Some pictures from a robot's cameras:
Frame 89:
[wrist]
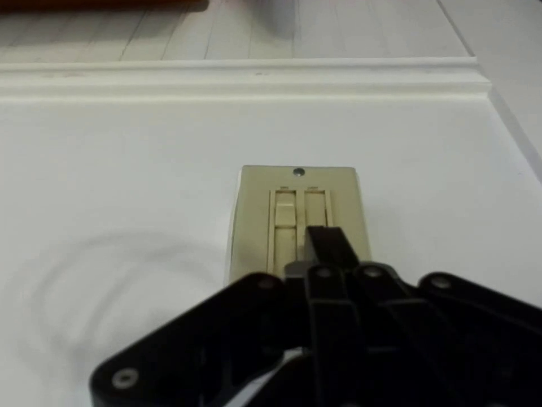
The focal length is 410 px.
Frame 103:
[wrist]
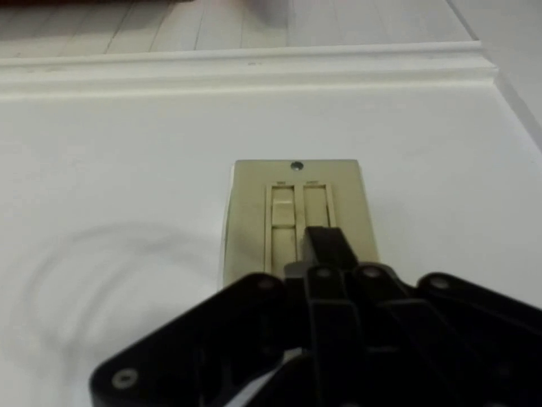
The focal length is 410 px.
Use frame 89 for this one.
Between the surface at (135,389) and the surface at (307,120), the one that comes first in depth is the surface at (135,389).
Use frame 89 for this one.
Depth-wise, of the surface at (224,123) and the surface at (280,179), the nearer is the surface at (280,179).
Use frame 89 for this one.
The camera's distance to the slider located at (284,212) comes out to 211 mm.
